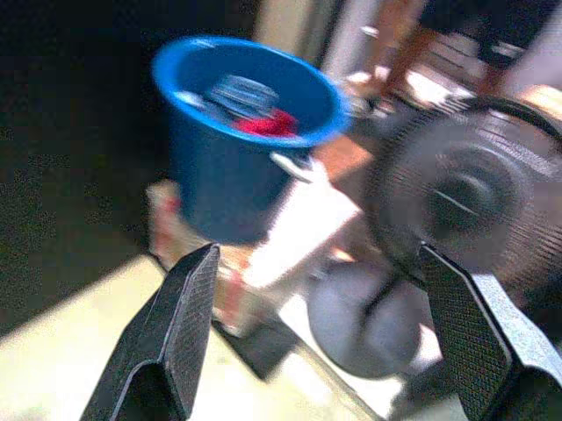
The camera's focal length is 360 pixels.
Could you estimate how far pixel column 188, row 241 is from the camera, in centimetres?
Its depth is about 73.8 cm.
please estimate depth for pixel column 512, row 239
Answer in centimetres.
I'd estimate 55.3 cm.
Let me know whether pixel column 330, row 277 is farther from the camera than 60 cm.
yes
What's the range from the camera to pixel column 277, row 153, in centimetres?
Estimated at 50.3 cm.
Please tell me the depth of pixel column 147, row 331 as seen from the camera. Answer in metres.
The camera is 0.071 m from pixel column 147, row 331.
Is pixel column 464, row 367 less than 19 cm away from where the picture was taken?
yes
